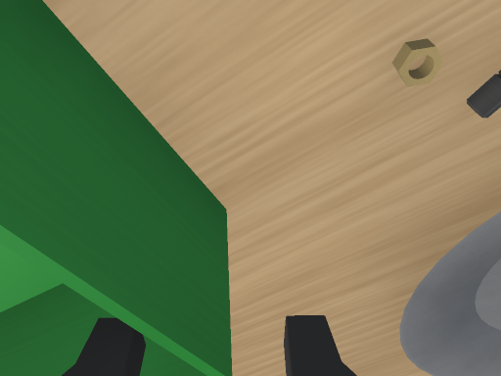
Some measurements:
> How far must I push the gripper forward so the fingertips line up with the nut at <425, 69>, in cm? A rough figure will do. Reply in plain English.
Depth-wise, along the approach, the nut at <425, 69> lies in front of the fingers by 7 cm.
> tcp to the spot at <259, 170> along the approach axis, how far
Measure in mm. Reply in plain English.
Looking down the gripper's axis, the fingertips are behind the spot at <259, 170> by 74 mm.
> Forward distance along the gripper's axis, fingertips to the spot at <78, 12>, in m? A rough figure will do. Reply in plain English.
Ignoring sideways offset, the spot at <78, 12> is ahead of the fingertips along the gripper's axis by 0.07 m.
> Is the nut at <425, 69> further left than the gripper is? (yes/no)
no
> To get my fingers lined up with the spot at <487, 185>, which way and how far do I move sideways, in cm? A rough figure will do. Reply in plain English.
Measured left/right from the fingertips, the spot at <487, 185> sits 11 cm right.
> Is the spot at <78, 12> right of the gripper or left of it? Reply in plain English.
Aligning the TCP with the spot at <78, 12> requires a shift to the left.
